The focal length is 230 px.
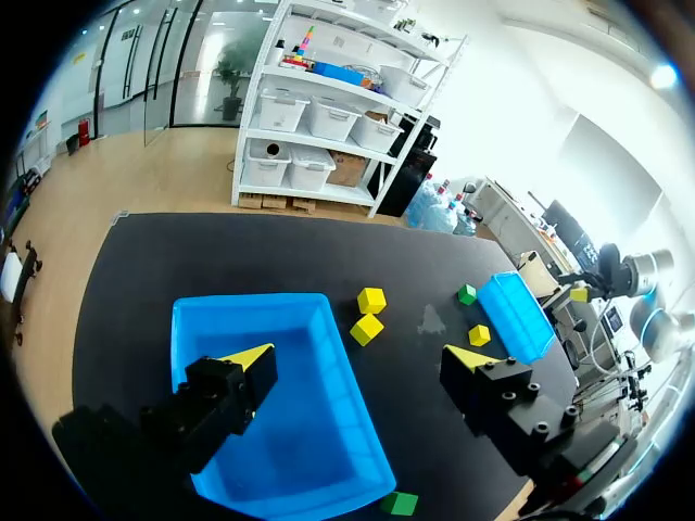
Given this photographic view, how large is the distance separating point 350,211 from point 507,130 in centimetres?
249.2

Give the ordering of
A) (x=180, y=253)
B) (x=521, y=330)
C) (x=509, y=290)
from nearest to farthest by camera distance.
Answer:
1. (x=180, y=253)
2. (x=521, y=330)
3. (x=509, y=290)

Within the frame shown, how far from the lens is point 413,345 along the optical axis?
0.339 metres

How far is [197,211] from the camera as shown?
3.989 ft

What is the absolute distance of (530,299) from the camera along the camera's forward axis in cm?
48.8

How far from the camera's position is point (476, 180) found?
8.839ft

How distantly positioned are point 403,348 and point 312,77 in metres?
1.354

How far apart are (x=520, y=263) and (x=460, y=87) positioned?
1905 millimetres

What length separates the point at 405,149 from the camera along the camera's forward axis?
1.476m

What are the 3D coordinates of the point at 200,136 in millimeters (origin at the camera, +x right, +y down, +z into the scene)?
(-1789, -1466, 1826)

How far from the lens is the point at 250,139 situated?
1184 millimetres

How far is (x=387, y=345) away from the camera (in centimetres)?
32.3

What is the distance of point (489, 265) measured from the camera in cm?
65.4

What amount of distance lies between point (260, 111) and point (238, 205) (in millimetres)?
691

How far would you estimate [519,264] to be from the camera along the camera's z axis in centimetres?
169.6

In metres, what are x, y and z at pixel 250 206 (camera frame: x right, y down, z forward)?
(-0.751, -0.408, 1.436)

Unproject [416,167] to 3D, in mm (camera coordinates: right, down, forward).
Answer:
(470, -784, 1679)

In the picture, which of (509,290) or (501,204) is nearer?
(509,290)

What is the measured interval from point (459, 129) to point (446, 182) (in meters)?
0.750

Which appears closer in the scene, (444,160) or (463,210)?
(463,210)

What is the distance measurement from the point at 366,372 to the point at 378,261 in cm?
22.3

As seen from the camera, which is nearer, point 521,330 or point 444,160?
point 521,330

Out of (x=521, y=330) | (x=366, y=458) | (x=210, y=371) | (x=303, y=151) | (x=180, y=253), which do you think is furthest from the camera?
(x=303, y=151)
